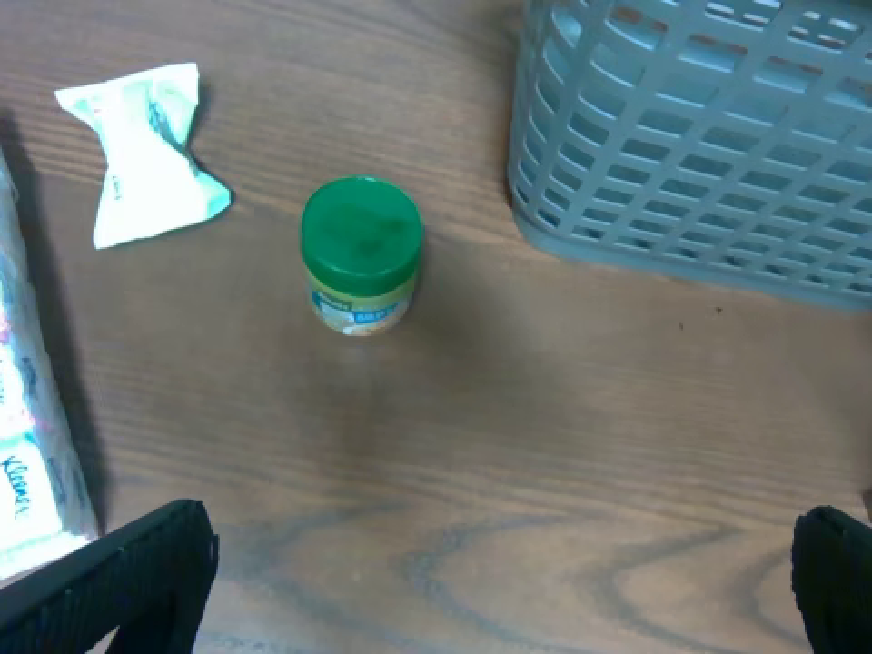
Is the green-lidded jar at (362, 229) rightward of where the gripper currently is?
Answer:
No.
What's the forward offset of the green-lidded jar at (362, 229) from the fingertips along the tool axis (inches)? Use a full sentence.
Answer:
In the pointing direction, the distance still to close between the jaws and the green-lidded jar at (362, 229) is 9.5 in.
